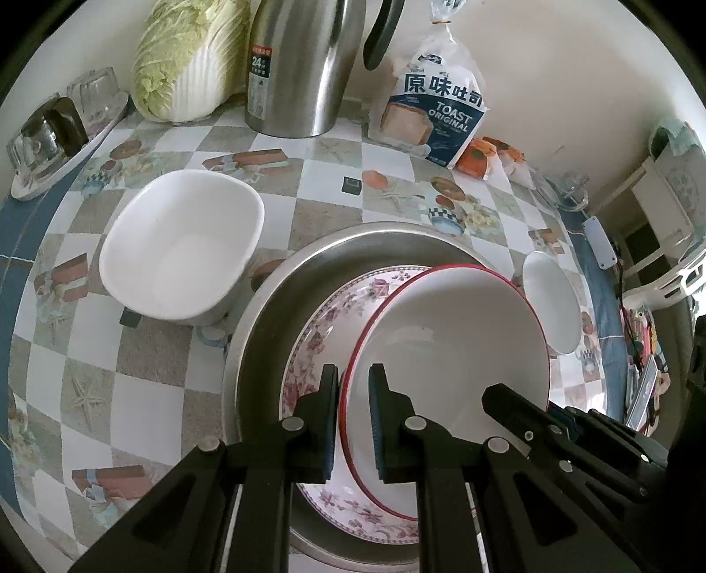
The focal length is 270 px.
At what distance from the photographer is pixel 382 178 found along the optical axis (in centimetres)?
28.7

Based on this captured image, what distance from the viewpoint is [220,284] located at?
0.448 feet

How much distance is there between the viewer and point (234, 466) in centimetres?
6.4

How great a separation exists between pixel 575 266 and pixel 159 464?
1.983ft

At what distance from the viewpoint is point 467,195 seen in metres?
0.32

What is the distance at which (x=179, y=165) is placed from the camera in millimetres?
227

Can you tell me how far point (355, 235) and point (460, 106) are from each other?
23.7 cm

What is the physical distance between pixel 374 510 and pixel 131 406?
18.7 centimetres

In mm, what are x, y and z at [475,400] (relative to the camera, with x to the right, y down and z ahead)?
(76, 60, 146)

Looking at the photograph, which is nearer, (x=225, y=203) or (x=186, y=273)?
(x=225, y=203)

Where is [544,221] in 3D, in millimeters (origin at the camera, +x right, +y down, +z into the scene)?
(337, -143, 372)

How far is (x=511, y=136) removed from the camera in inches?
15.52

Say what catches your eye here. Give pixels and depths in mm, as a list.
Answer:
- red-rimmed bowl (451, 334): 151 mm

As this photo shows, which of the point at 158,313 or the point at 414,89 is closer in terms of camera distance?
the point at 158,313

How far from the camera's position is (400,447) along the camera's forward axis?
7.1 cm

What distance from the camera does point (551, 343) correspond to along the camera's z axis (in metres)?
0.23

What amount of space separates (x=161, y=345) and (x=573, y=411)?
0.918 feet
